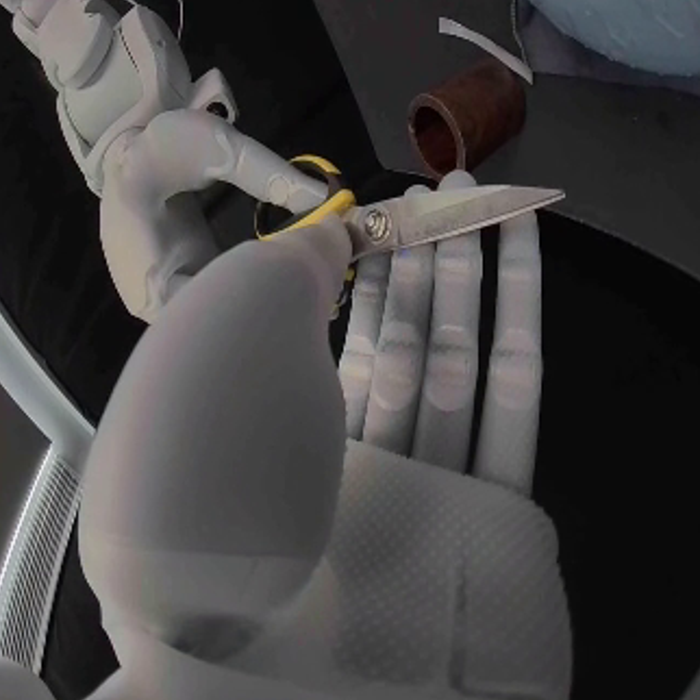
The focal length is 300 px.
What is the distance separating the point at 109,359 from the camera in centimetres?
103.6

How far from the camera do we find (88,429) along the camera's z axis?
1063mm

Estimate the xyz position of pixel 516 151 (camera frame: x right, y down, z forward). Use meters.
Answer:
(0.211, -0.183, 0.297)

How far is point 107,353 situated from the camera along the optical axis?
1020mm

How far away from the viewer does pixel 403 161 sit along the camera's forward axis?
1.804 feet

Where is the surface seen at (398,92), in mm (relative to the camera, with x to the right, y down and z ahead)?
(99, -355, 433)

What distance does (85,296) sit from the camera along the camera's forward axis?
878 millimetres

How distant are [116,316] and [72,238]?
0.324 m

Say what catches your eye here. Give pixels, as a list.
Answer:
- blades (455, 218)

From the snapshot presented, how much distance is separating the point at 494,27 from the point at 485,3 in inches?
0.90

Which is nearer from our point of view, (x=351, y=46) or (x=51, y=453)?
(x=351, y=46)

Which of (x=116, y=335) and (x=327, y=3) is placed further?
(x=116, y=335)

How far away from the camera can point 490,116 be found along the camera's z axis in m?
0.239

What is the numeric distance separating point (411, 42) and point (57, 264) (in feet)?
4.424

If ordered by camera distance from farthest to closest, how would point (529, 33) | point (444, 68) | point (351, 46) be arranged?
point (351, 46), point (444, 68), point (529, 33)

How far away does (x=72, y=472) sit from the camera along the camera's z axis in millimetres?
903

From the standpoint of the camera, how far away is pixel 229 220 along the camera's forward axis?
3.257 ft

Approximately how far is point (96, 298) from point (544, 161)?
141.3 centimetres
